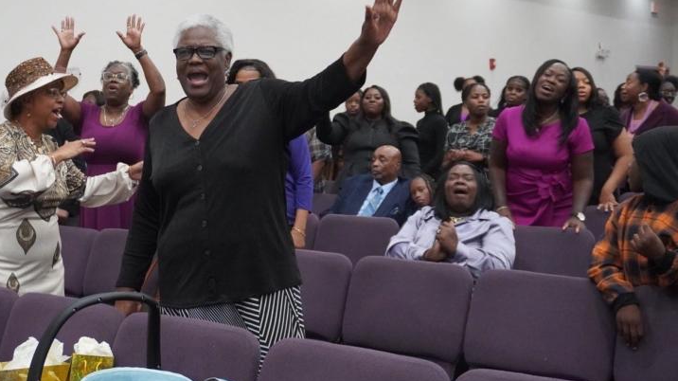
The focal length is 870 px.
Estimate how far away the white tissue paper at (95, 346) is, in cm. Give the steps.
Opposite edges: (73, 345), (111, 348)
True size ≈ 9.7 cm
Apparent size = √((111 - 73)² + (348 - 345)²) = 38 px
Depth = focal length × true size / apparent size = 870 × 9.7 / 38 = 222.1 cm
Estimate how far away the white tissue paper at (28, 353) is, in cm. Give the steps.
Opposite edges: (6, 364), (69, 356)
True size ≈ 16.1 cm
Apparent size = √((69 - 6)² + (364 - 356)²) = 64 px
Depth = focal length × true size / apparent size = 870 × 16.1 / 64 = 218.9 cm
